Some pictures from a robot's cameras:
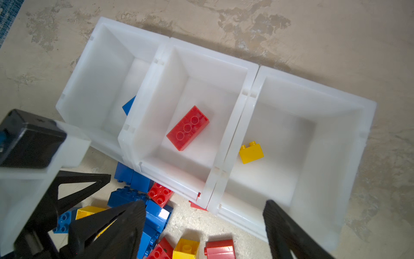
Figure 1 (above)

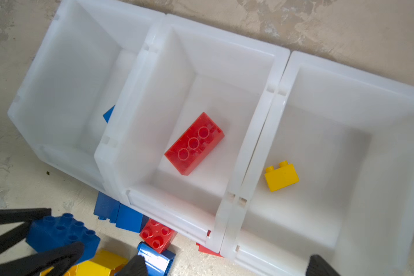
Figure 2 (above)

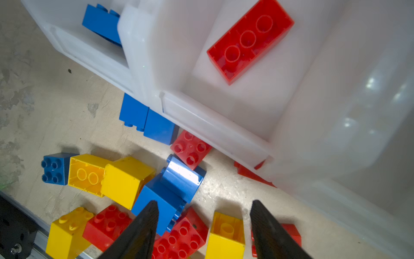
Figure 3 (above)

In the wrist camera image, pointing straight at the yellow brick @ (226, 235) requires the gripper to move down.
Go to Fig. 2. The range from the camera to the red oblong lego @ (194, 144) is 8.8 inches.
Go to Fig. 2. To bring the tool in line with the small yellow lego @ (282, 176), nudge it right.
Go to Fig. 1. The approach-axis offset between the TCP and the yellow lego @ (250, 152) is 4.5 inches.
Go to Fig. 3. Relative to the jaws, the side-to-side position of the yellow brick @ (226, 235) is 0.8 inches to the right.
